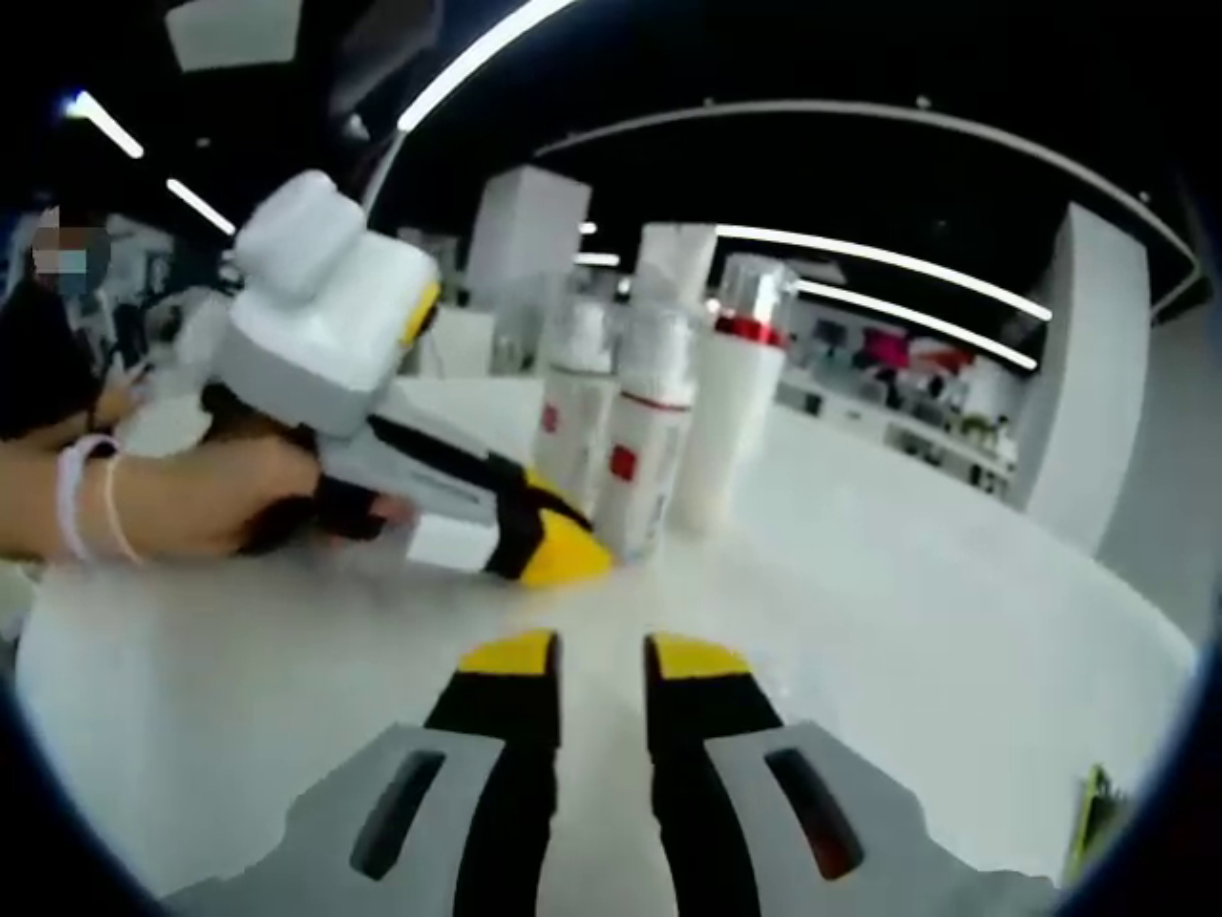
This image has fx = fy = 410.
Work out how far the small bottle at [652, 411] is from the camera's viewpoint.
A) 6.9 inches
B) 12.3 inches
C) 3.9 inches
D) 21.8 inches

A

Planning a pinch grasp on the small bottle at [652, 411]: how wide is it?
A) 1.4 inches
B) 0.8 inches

A

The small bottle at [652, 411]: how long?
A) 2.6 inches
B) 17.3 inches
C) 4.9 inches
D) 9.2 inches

C

